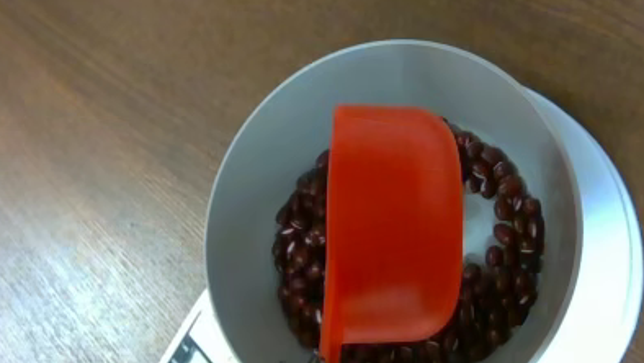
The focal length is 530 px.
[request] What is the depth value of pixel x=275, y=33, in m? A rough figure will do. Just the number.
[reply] 0.31
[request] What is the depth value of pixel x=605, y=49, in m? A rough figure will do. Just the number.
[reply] 0.22
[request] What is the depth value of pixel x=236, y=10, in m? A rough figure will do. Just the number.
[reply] 0.32
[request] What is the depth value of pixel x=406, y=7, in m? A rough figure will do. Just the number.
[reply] 0.27
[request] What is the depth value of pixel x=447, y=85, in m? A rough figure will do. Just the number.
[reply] 0.17
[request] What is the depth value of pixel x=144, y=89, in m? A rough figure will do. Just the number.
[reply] 0.34
